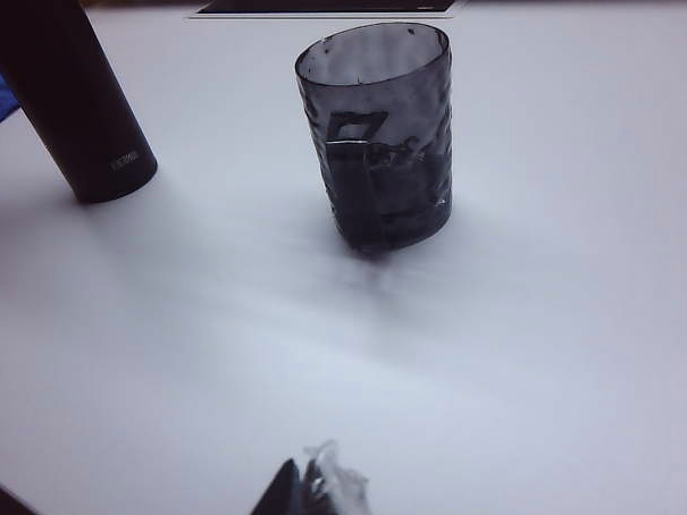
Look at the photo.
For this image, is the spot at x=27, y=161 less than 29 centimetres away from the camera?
No

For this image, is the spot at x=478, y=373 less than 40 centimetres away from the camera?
Yes

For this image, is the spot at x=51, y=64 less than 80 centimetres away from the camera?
Yes

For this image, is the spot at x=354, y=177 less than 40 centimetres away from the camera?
Yes

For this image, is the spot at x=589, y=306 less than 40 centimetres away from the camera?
Yes

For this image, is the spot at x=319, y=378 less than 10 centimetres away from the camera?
No

